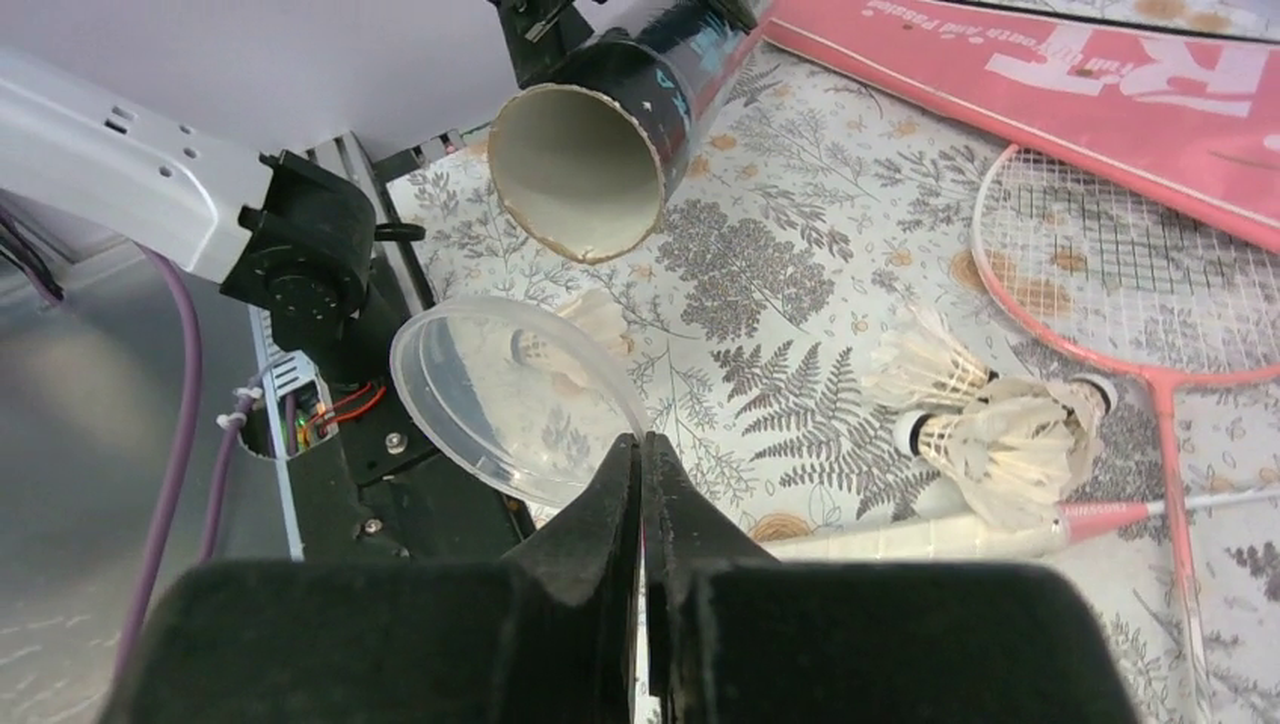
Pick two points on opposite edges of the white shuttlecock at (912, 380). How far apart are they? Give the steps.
Actual span ≈ 5.3 cm
Edges: (886, 407), (954, 338)
Span in the image = √((954 − 886)² + (407 − 338)²) = 97 px
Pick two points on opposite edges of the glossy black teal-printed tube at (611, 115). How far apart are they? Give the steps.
Actual span ≈ 5.9 cm
Edges: (551, 82), (690, 158)
Span in the image = √((690 − 551)² + (158 − 82)²) = 158 px
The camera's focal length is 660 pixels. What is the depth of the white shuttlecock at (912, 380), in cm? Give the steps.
Distance from the camera = focal length × actual span / span in the image = 660 × 5.3 / 97 = 36.1 cm
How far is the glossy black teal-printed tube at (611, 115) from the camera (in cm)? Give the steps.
Distance from the camera = focal length × actual span / span in the image = 660 × 5.9 / 158 = 24.6 cm
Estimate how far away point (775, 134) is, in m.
0.55
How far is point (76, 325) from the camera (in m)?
0.56
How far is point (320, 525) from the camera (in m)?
0.40
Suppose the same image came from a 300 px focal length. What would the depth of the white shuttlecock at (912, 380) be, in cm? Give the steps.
Distance from the camera = focal length × actual span / span in the image = 300 × 5.3 / 97 = 16.4 cm
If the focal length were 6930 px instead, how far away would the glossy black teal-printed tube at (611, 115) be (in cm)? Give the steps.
Distance from the camera = focal length × actual span / span in the image = 6930 × 5.9 / 158 = 258.8 cm
